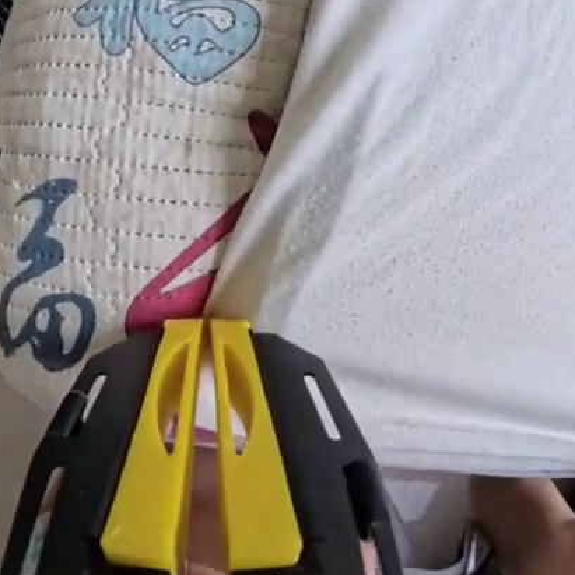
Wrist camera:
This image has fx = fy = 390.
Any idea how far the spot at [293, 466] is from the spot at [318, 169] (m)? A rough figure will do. ~0.12 meters
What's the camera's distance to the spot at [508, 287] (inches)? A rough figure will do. ~8 inches
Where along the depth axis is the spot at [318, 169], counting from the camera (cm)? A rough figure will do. ~16 centimeters
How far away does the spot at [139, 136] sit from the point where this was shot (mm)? ~157 millimeters
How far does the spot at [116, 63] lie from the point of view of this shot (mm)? ~150 millimeters
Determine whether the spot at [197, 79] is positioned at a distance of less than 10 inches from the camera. yes
